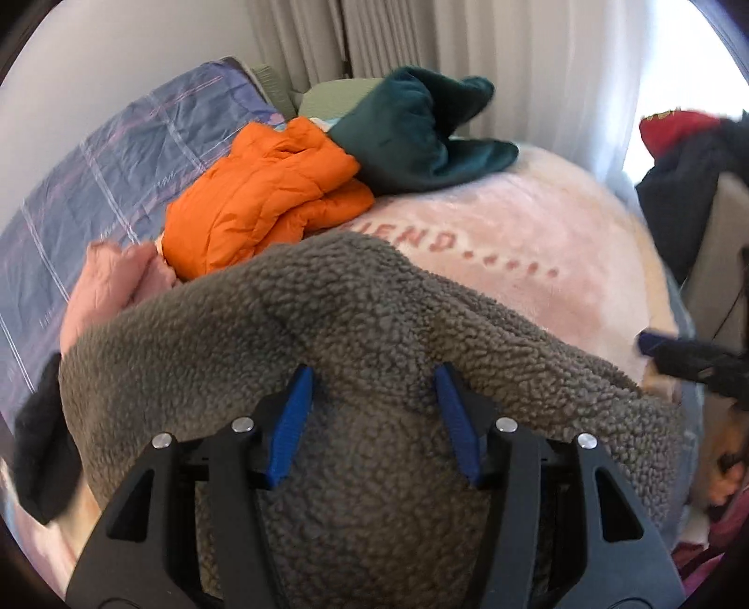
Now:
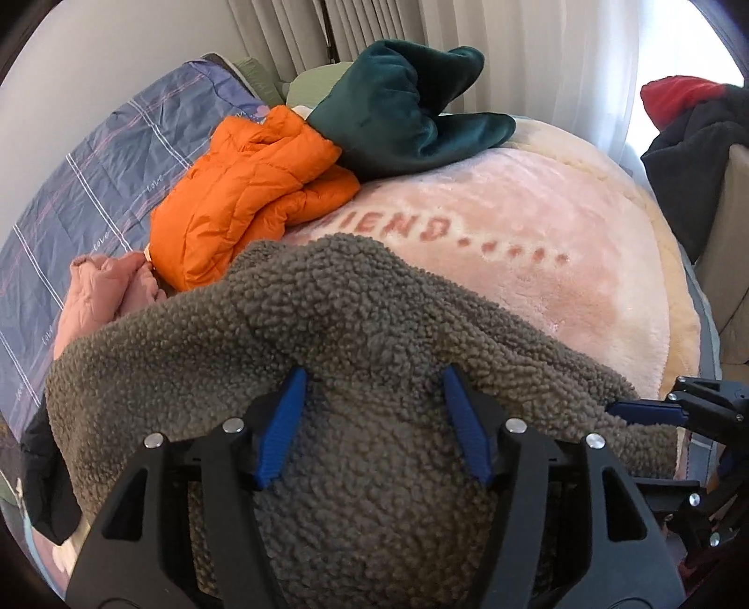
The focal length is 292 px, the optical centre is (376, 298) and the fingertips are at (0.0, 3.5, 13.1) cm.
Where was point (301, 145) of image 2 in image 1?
[325, 158]
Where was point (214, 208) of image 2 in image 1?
[241, 207]
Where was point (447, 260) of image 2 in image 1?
[453, 268]
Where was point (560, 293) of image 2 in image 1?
[550, 301]
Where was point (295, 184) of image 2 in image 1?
[318, 192]
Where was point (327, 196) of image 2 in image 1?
[345, 206]
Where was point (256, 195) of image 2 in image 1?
[282, 199]
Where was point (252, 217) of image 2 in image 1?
[276, 219]
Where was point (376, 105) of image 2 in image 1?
[396, 127]
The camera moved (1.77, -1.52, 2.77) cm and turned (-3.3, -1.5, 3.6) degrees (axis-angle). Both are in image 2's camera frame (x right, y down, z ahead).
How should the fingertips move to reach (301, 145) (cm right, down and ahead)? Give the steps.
In image 1: (325, 158)
Lens distortion: too large to triangulate
Depth by eye ~ 26.8 cm
Right of the camera ~ -7.9 cm
Down from the camera ~ -16.0 cm
From the fingertips = (right, down, depth) - fingertips = (-7.9, -16.0, 26.8) - (0.0, 3.5, 13.1) = (-7.9, -19.5, 13.7) cm
Between the fingers? no
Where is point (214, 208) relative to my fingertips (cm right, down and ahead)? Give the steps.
In image 1: (241, 207)
Lens distortion: too large to triangulate
Depth by eye ~ 24.5 cm
Right of the camera ~ -16.0 cm
Down from the camera ~ -8.8 cm
From the fingertips = (right, down, depth) - fingertips = (-16.0, -8.8, 24.5) - (0.0, 3.5, 13.1) = (-16.0, -12.3, 11.4) cm
Between the fingers? no
